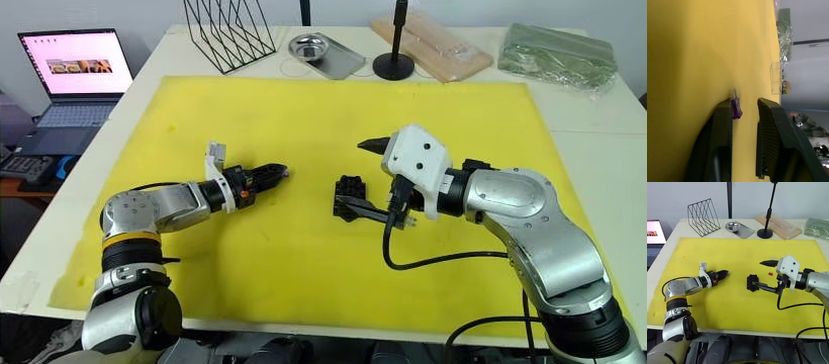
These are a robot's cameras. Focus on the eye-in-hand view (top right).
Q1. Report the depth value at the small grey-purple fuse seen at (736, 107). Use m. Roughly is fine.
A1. approx. 0.09 m

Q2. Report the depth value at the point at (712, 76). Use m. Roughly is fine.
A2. approx. 0.08 m

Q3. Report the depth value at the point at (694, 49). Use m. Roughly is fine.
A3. approx. 0.07 m

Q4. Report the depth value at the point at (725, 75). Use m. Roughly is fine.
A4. approx. 0.10 m

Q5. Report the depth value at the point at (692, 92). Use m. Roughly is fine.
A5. approx. 0.07 m

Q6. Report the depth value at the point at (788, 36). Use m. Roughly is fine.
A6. approx. 0.61 m

